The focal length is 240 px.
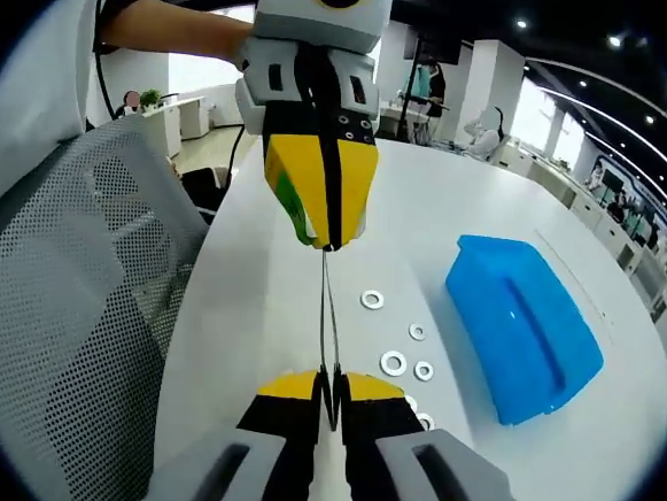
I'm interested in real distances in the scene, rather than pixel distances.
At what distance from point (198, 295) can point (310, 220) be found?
0.484 ft

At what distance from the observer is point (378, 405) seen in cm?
7.4

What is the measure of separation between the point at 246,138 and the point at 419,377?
361.8 cm

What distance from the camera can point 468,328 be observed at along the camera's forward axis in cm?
17.9

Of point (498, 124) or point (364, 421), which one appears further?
point (498, 124)

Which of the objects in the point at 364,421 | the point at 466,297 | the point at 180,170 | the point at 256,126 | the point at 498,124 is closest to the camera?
the point at 364,421

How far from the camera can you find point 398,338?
172mm

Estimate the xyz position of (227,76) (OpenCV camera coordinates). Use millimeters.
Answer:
(-1772, -2981, 3034)

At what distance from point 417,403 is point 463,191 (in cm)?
44.0

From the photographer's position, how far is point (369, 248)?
0.834 feet

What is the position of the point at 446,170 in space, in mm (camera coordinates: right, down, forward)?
(280, -203, 537)

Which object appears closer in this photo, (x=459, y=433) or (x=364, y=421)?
(x=364, y=421)

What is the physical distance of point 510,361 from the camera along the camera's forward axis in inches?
4.83

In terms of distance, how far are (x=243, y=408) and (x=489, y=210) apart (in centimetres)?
48.3

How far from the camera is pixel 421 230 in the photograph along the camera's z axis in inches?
11.67

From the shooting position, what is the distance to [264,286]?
0.648 ft

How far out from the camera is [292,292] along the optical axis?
7.75 inches

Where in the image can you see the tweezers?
(327,309)
